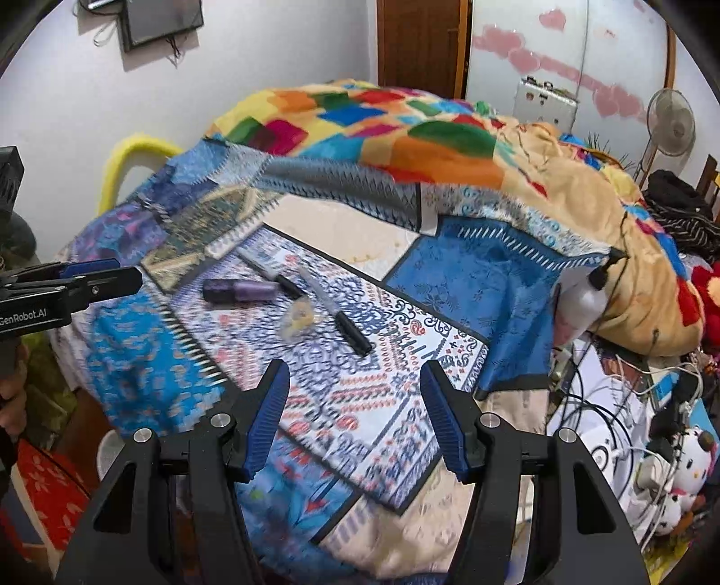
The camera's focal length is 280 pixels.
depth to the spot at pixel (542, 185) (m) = 0.44
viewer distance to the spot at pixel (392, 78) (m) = 2.07
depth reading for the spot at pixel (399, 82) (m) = 2.06
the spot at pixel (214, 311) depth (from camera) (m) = 0.28
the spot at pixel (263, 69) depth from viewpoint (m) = 1.20
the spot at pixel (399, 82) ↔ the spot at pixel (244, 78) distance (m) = 1.64
